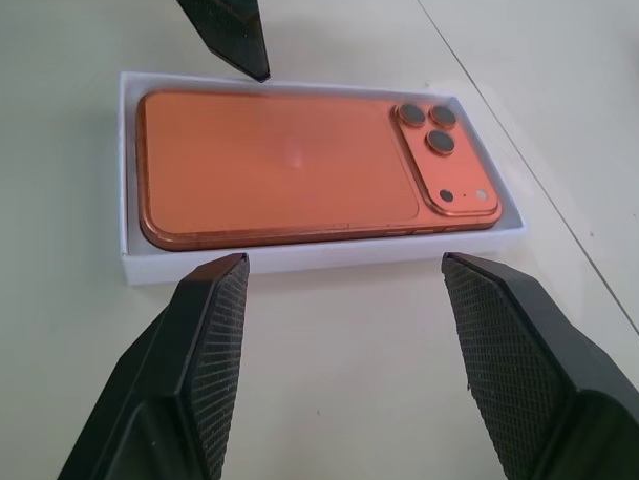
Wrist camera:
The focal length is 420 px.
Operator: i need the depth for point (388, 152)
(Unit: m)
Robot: 0.209 metres
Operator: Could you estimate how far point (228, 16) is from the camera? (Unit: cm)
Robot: 16.4 centimetres
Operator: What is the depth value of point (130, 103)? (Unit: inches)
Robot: 7.2 inches
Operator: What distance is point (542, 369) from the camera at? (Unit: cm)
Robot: 6.2 centimetres
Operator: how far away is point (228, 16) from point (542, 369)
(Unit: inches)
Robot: 6.5 inches
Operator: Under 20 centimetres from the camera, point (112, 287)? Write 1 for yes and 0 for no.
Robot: 1
